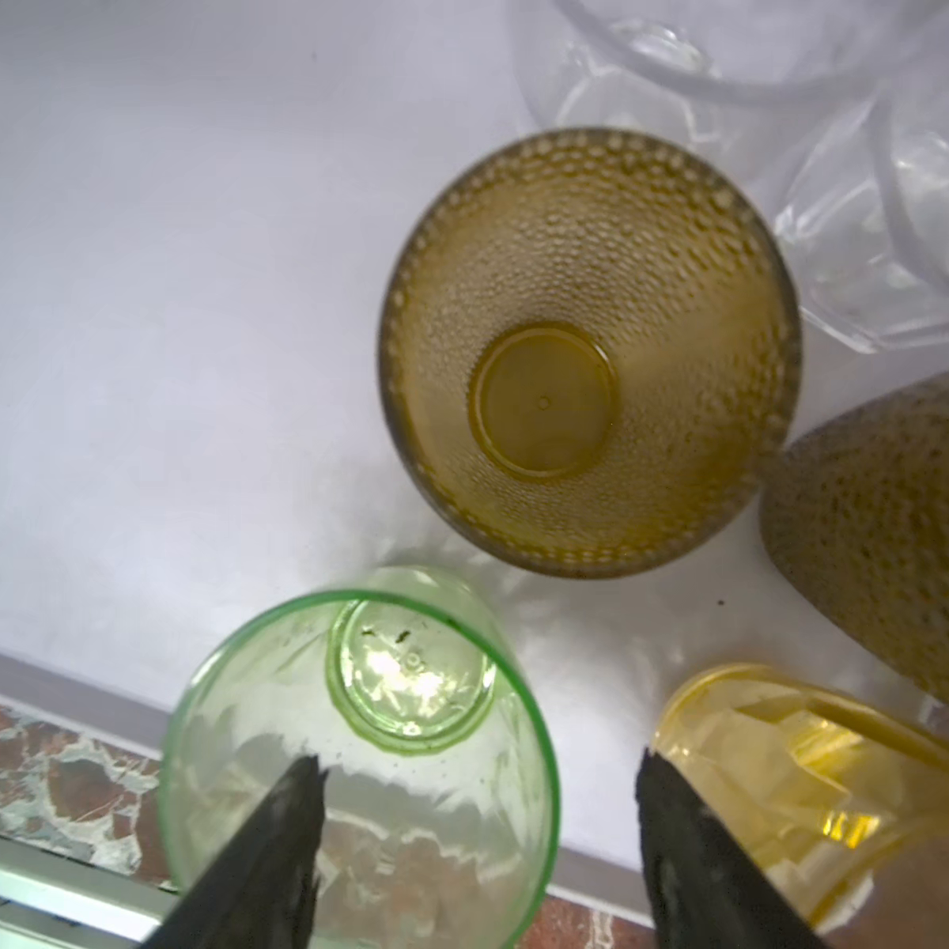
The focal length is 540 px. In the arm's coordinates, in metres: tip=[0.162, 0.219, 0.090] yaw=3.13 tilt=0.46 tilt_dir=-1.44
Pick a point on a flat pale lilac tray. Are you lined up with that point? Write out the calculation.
Flat pale lilac tray: pixel (64, 329)
Going straight down, the gripper lands at: (485, 640)
Gap right in the picture ≈ -0.138 m
Gap up in the picture ≈ 0.096 m
Picture right, in the arm's axes = (cos(yaw), sin(yaw)) = (cos(3.13), sin(3.13)) = (-1.000, 0.012)
Picture up, in the arm's axes = (-sin(yaw), cos(yaw)) = (-0.012, -1.000)
Move = gap right · picture right + gap up · picture up = -0.138 · (-1.000, 0.012) + 0.096 · (-0.012, -1.000) = (0.137, -0.098) m
Target = tip + move = (0.162, 0.219) + (0.137, -0.098) = (0.299, 0.121) m
Length of the move = √(0.137² + (-0.098)²) = 0.168 m
Lined up (within 0.02 m)? 0.168 ≥ 0.02, so no
